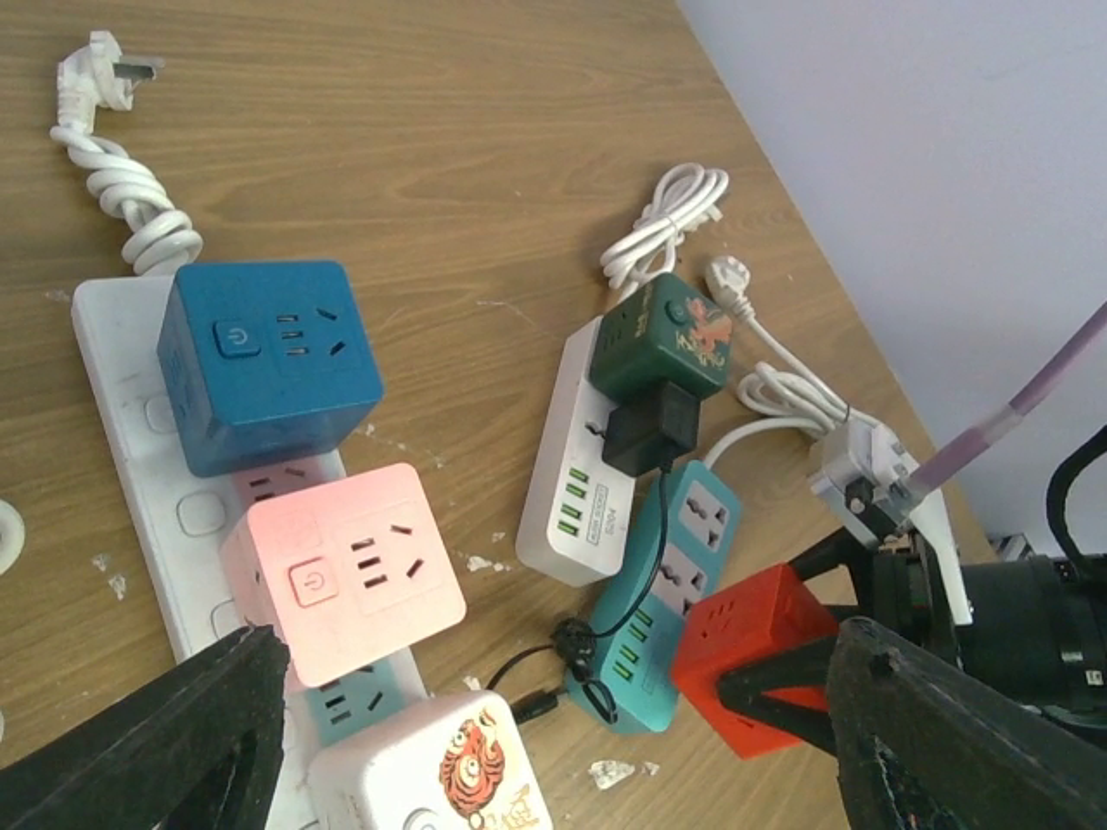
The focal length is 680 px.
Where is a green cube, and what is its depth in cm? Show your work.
Position in the image: (666, 332)
Opposite edges: (597, 338), (730, 338)
Size in pixels = 730 - 597 = 133 px
True size ≈ 7.4 cm
Depth = focal length * true size / size in pixels = 680 * 7.4 / 133 = 37.8 cm
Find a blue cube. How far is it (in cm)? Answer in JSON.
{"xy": [270, 376], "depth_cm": 22.6}
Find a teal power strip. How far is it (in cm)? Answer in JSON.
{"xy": [632, 661], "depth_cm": 33.7}
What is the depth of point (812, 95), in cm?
70.5
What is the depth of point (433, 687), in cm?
30.8
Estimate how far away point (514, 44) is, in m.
0.53
